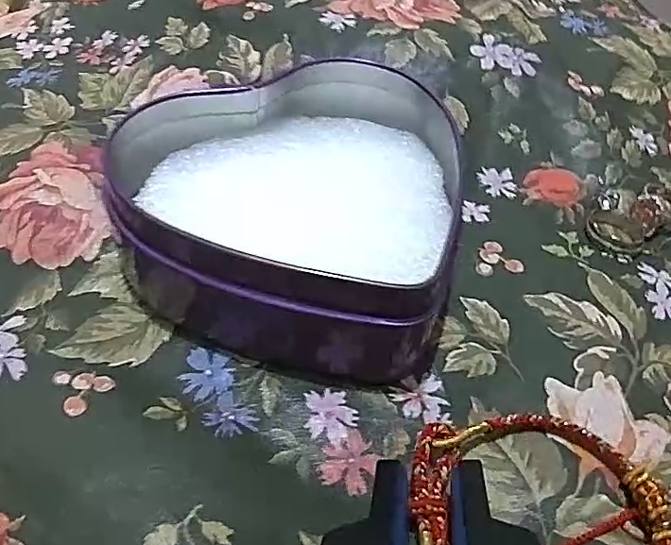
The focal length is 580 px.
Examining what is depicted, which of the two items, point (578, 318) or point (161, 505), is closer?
point (161, 505)

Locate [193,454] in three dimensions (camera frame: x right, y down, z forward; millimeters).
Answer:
(-32, 39, 122)

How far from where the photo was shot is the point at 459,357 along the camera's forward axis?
0.15 m

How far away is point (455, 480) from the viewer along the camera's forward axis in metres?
0.11

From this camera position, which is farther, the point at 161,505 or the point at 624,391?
the point at 624,391

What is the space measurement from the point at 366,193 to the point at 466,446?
7.0 centimetres

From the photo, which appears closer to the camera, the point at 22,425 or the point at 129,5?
the point at 22,425

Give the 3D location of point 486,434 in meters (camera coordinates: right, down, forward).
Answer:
(0.036, 0.039, 0.133)

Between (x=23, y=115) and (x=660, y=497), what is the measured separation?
255 millimetres

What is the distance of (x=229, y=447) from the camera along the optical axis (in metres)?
0.12

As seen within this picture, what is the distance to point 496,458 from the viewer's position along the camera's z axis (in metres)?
0.13

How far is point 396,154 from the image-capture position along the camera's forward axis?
0.17 metres

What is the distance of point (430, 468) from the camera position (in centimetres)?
12.4

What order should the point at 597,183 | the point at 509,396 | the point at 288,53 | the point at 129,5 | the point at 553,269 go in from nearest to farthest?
the point at 509,396 → the point at 553,269 → the point at 597,183 → the point at 288,53 → the point at 129,5

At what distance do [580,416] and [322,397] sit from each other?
66 mm

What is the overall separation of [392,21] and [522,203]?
0.10 m

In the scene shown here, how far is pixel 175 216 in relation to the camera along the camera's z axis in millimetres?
144

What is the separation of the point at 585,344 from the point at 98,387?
13.0 cm

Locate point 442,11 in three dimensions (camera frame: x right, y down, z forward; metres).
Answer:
(0.043, -0.117, 0.238)

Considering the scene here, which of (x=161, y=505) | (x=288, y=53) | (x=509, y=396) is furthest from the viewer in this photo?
(x=288, y=53)

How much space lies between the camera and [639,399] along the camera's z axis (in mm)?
139

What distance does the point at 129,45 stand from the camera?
0.24 metres

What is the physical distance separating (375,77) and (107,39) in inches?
5.69
